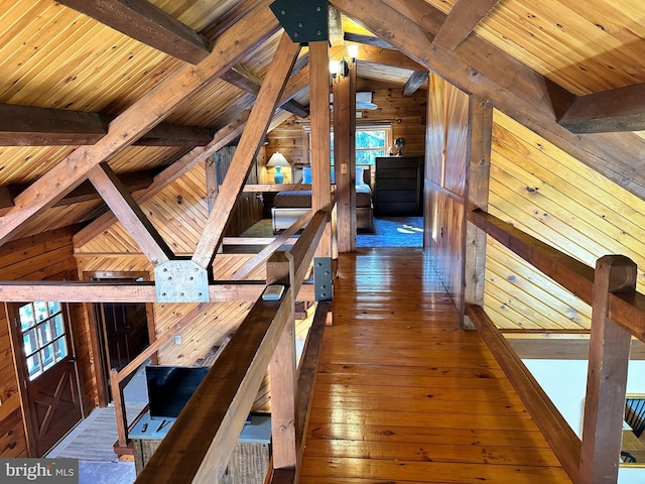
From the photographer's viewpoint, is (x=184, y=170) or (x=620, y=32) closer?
(x=620, y=32)

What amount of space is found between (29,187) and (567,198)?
439 cm

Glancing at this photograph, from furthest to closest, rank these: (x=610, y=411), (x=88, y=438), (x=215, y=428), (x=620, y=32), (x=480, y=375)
(x=88, y=438), (x=480, y=375), (x=620, y=32), (x=610, y=411), (x=215, y=428)

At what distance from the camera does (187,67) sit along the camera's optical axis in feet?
10.7

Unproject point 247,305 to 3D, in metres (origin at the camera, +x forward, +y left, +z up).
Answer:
(7.54, 1.27, -1.07)

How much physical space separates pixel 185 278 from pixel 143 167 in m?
2.96

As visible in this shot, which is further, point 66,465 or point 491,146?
point 66,465

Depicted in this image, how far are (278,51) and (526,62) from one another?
1.71m

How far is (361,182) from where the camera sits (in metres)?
9.64

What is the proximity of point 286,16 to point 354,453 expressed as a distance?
282 cm

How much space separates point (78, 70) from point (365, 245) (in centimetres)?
409

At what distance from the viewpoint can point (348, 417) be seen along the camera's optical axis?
7.26ft

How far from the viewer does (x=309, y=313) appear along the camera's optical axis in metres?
6.58

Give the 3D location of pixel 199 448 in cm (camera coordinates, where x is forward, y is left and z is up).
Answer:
(71, 20, -33)

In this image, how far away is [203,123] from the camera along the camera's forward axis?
19.2 ft

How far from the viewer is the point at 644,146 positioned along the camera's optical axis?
2422mm

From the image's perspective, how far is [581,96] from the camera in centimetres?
241

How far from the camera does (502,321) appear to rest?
11.1 ft

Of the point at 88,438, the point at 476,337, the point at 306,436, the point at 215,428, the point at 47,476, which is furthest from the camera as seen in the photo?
the point at 88,438

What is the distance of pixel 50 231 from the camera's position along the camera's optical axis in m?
6.47

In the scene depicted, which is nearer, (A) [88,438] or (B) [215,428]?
(B) [215,428]

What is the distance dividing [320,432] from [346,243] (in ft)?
12.0

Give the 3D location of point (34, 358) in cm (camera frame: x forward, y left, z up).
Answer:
(586, 379, -153)
